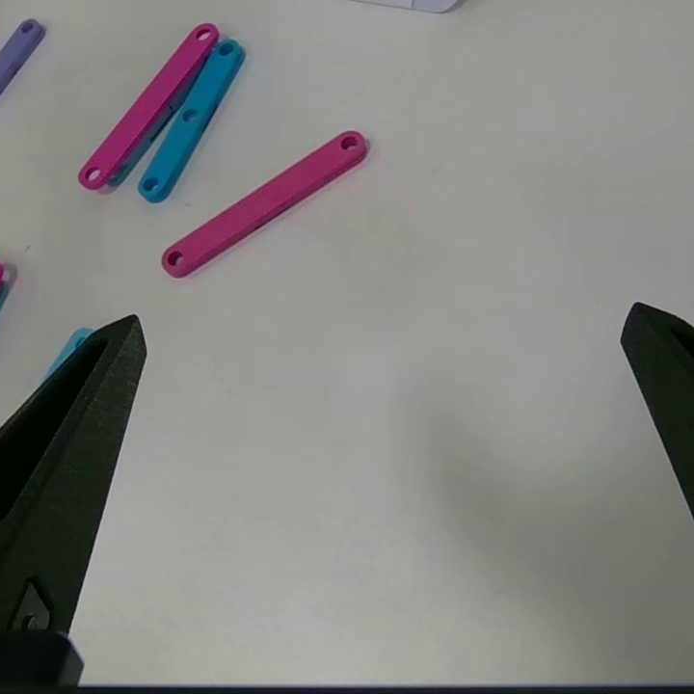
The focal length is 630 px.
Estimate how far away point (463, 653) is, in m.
0.242
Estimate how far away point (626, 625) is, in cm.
23.3
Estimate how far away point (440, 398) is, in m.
0.282
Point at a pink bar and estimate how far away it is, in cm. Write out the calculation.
Position in the image: (342, 152)
Endpoints: (166, 269), (365, 138)
Apparent size = √((365 − 166)² + (269 − 138)²) = 238 px
Physical size ≈ 12.8 cm
Depth = focal length × physical size / apparent size = 630 × 12.8 / 238 = 33.9 cm
